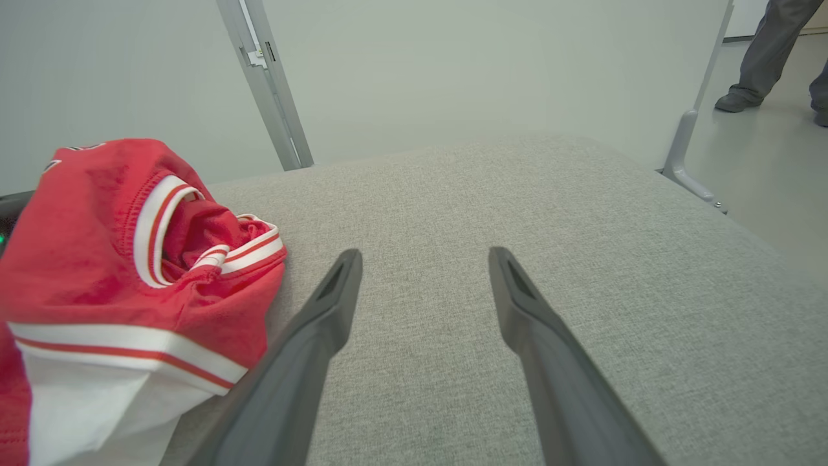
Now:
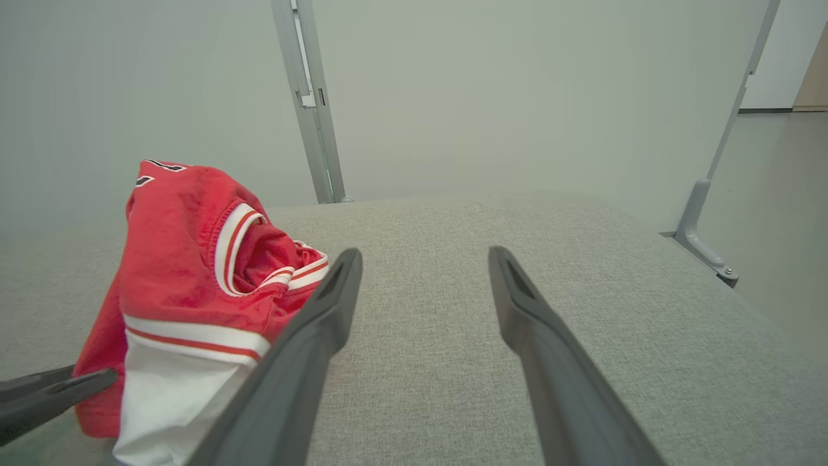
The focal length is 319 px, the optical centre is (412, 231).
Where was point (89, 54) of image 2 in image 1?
[0, 31]
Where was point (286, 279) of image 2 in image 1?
[216, 260]
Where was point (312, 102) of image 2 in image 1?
[261, 60]
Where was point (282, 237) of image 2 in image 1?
[223, 212]
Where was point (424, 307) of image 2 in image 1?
[395, 274]
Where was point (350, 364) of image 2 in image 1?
hidden
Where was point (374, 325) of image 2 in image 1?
hidden
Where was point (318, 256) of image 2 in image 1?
[266, 229]
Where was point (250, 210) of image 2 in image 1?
[179, 183]
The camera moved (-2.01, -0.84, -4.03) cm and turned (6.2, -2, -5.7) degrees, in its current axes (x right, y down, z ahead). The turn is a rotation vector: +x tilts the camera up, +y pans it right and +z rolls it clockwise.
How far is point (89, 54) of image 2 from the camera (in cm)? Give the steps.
Match in image 1: (0, 31)
Lens distortion: too large to triangulate
Estimated depth ≈ 53.8 cm
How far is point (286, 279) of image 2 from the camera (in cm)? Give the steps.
Match in image 1: (216, 260)
Lens distortion: small
Without the rotation = (216, 260) rotated by (-6.2, 2, 5.7) degrees = (225, 275)
Shift in x = 225 - 286 = -61 px
Pixels from centre = 225 - 412 = -187 px
Depth = (focal length × move right - pixels from centre × move ahead) / shift = (319 × (-2.01) - (-187) × (-4.03)) / (-61) = (-641.19 - 753.61) / (-61) = -1394.8 / (-61) = 22.9 cm
